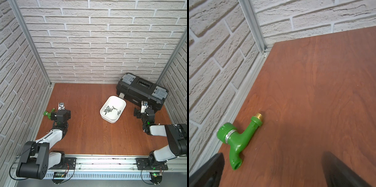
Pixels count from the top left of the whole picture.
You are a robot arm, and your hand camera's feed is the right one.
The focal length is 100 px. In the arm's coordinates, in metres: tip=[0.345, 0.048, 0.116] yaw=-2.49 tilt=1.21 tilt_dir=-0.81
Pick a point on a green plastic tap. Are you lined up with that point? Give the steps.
Green plastic tap: at (238, 137)
Where the gripper would land, going straight down: (292, 172)
Error right in the picture ≈ -0.103 m
Error up in the picture ≈ 0.057 m
Picture right, in the arm's axes = (cos(yaw), sin(yaw)) = (cos(-2.49), sin(-2.49)) = (-0.795, -0.606)
Picture up, in the arm's axes = (-sin(yaw), cos(yaw)) = (0.606, -0.795)
Move = error right × picture right + error up × picture up = -0.103 × (-0.795, -0.606) + 0.057 × (0.606, -0.795) = (0.116, 0.017) m
New position = tip + move = (0.345, 0.048) + (0.116, 0.017) = (0.461, 0.065) m
Distance to move = √(0.116² + 0.017²) = 0.117 m
Lined up (within 0.02 m)? 0.117 ≥ 0.02, so no
